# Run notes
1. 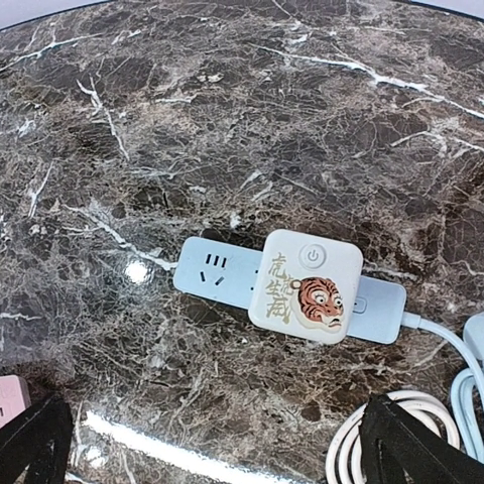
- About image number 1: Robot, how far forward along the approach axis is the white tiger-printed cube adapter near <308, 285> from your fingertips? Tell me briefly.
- That'd be 3.6 inches.
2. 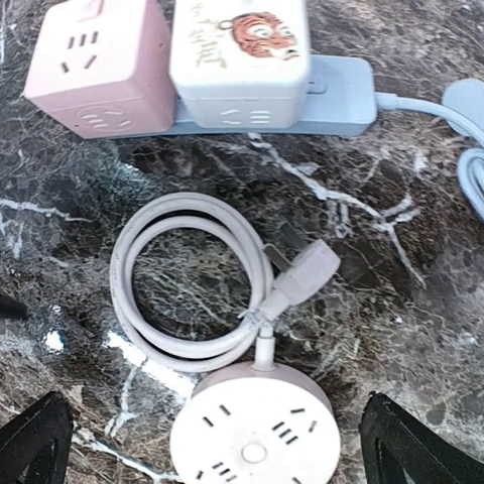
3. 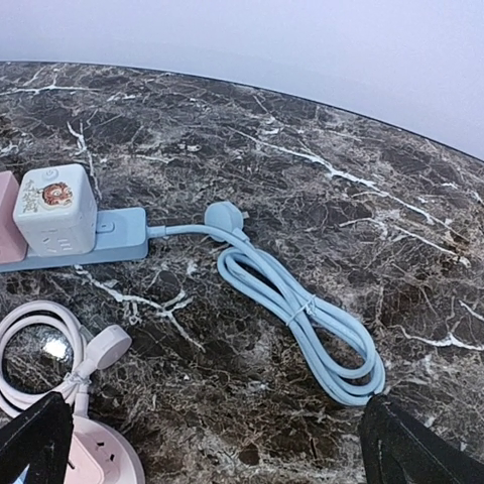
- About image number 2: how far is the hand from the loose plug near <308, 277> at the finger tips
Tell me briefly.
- The loose plug near <308, 277> is 3.6 inches away.
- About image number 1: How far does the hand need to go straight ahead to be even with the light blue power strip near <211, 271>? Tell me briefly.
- Roughly 6.4 inches.
